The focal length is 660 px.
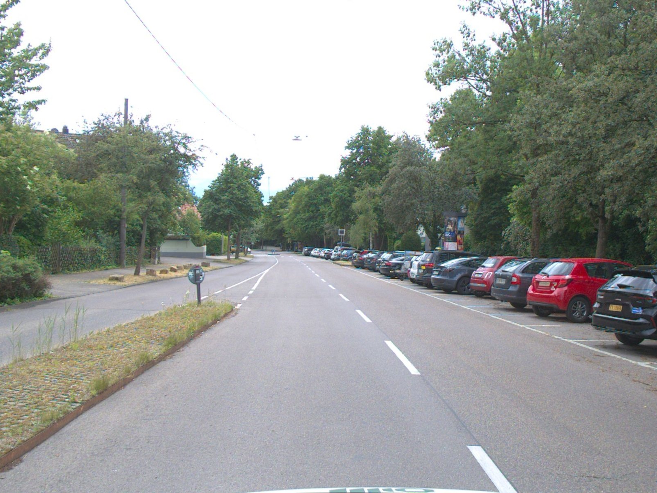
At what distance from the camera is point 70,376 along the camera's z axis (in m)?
7.18

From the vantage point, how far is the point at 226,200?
200 feet

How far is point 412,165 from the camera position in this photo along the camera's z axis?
49729 mm

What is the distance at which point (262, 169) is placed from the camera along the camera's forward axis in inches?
2859

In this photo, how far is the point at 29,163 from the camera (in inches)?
907

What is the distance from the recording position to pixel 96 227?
119 ft

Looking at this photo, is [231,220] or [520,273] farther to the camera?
[231,220]

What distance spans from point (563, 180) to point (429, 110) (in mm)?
9889

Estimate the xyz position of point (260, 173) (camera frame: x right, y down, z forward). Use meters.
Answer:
(-7.46, -7.63, 72.61)

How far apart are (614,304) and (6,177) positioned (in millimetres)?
19236

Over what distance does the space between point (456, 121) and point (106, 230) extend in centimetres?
2051

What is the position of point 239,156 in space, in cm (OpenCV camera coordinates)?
(-855, -823, 6393)

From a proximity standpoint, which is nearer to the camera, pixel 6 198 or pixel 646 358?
pixel 646 358

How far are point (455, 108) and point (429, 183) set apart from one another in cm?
1940

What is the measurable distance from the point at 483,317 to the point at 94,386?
11.3 meters

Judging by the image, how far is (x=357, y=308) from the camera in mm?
17642

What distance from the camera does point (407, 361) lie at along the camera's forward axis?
9.10m

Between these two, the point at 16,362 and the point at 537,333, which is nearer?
the point at 16,362

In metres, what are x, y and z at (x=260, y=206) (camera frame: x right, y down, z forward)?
(-7.19, -4.11, 70.55)

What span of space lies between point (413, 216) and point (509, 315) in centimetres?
3093

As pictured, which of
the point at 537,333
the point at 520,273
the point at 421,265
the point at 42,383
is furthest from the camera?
the point at 421,265

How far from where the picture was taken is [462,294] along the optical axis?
81.4 ft

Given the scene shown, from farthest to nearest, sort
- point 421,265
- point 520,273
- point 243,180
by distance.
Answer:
1. point 243,180
2. point 421,265
3. point 520,273
